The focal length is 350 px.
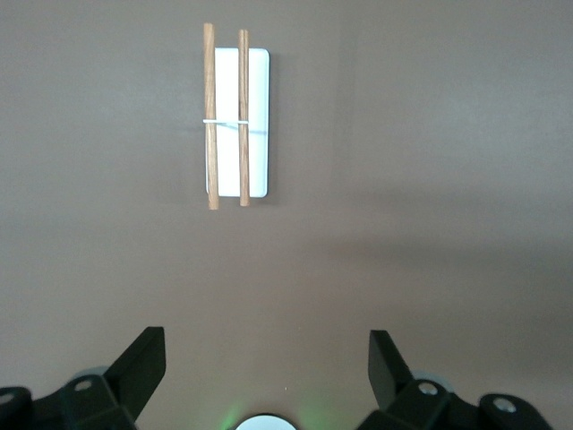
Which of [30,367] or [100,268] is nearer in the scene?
[100,268]

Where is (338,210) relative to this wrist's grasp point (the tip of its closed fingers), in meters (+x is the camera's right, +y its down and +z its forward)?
(0.098, -0.078, 0.449)

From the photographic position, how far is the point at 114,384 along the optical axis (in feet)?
0.38

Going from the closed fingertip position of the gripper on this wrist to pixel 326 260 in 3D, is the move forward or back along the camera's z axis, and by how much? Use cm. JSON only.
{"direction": "forward", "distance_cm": 46.9}

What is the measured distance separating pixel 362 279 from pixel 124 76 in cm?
54.4

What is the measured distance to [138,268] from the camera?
2.121ft

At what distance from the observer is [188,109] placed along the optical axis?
586mm

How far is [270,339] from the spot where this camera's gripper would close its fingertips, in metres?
0.53

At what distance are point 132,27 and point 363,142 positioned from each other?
0.43 metres

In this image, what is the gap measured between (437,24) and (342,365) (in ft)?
2.04

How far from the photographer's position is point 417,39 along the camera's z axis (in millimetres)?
553

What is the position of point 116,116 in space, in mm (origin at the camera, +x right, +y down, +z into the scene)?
(-296, -176, 591)

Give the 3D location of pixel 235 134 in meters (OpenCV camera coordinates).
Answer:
(-0.090, -0.141, 0.584)

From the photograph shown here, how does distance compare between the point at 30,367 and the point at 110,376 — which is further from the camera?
the point at 30,367

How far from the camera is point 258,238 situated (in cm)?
62.9

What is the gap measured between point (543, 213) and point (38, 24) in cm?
91.1

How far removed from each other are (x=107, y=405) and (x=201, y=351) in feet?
2.04

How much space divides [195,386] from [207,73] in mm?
588

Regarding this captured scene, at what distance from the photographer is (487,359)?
26.11 inches

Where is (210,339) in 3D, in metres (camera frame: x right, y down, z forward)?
(-0.153, 0.235, 0.673)

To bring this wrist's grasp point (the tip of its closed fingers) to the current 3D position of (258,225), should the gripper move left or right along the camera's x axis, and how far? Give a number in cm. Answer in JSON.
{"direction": "left", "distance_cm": 4.5}

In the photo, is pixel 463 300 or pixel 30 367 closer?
pixel 463 300

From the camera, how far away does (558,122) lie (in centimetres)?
57.2

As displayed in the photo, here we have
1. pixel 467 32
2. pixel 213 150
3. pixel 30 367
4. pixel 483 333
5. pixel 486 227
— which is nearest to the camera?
pixel 213 150

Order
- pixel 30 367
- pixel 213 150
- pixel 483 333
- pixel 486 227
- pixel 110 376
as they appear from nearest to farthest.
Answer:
pixel 110 376, pixel 213 150, pixel 486 227, pixel 483 333, pixel 30 367

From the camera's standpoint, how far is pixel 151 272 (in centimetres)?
64.8

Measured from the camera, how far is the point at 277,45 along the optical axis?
22.09 inches
